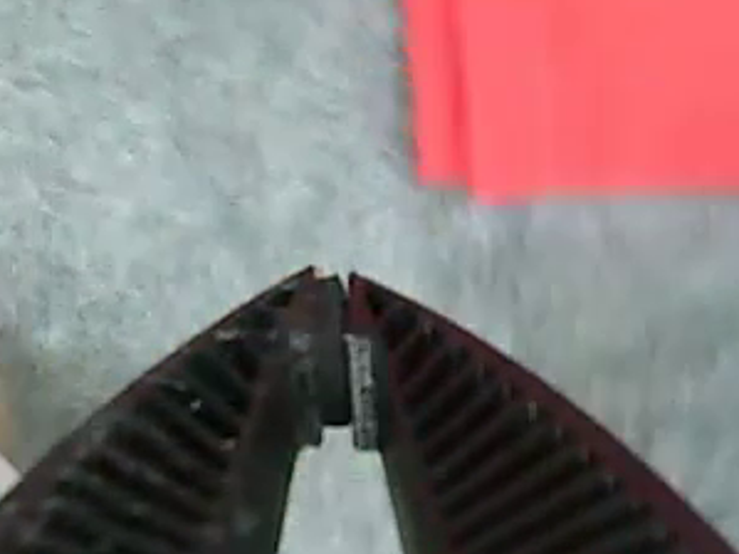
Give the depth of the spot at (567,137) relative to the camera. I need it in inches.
That's 8.0 inches.
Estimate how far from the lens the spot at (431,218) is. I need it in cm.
Depth: 21.1 centimeters.
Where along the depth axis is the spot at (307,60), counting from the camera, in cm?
Its depth is about 19.5 centimeters.
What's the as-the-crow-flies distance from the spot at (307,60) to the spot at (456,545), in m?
I'd say 0.118 meters.
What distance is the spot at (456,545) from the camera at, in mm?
Roughly 94 millimeters from the viewpoint.
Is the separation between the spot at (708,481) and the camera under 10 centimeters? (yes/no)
no
